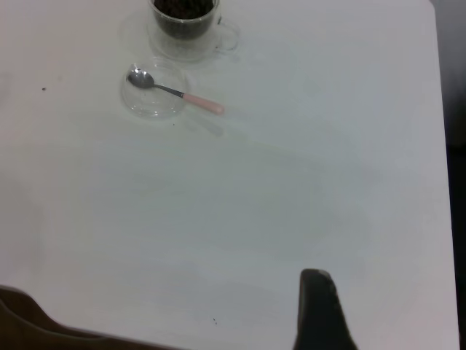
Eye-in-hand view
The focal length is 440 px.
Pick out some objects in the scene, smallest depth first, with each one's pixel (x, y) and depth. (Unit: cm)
1. clear glass saucer: [154, 103], 56.1 cm
2. spoon with pink handle: [139, 78], 57.1 cm
3. clear glass cup: [195, 39], 57.9 cm

